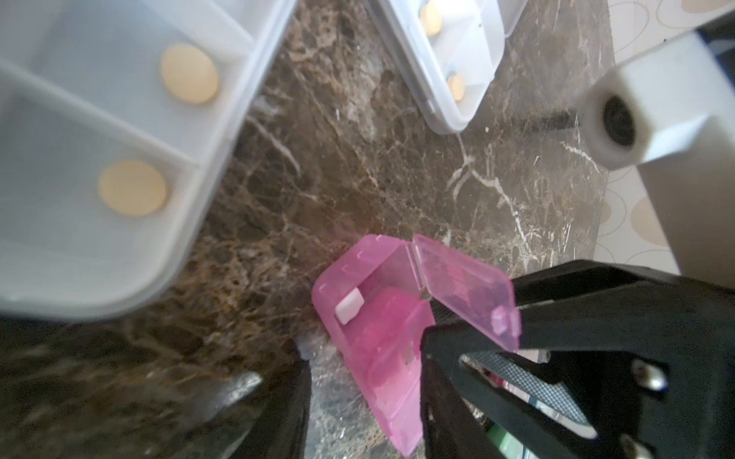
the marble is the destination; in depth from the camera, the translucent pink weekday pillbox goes closer
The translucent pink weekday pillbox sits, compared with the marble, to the right in the photo.
